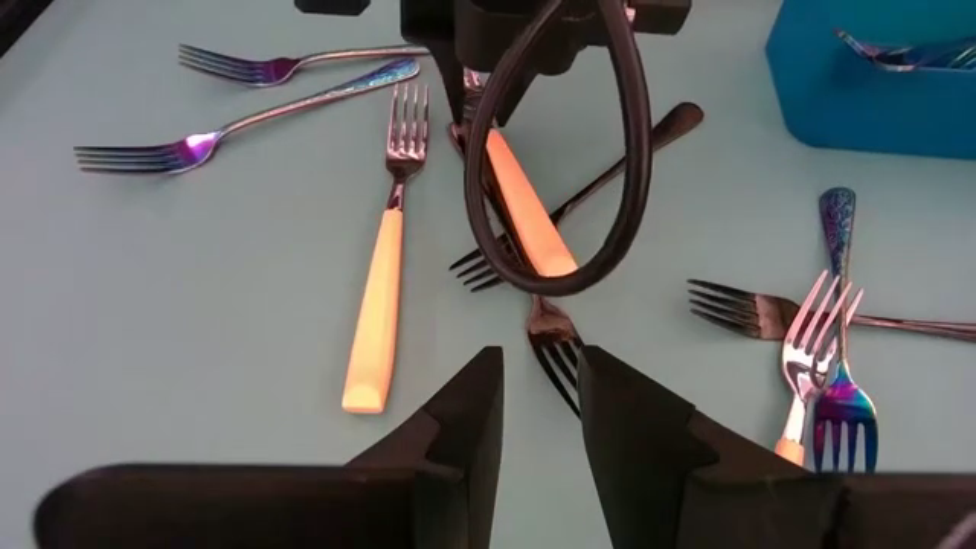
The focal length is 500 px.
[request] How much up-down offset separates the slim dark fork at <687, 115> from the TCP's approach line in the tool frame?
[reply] Moving 4.7 cm up aligns it.
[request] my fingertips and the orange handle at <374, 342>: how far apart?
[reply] The gap is 13.9 cm.
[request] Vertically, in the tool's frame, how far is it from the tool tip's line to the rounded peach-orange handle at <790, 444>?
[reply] 8.8 cm down relative to the gripper axis.
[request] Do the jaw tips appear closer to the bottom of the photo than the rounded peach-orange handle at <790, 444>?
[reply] No.
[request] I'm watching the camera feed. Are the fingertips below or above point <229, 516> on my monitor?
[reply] In the image, the fingertips are above point <229, 516>.
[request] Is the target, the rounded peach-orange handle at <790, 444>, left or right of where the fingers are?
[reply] Right, that's it.
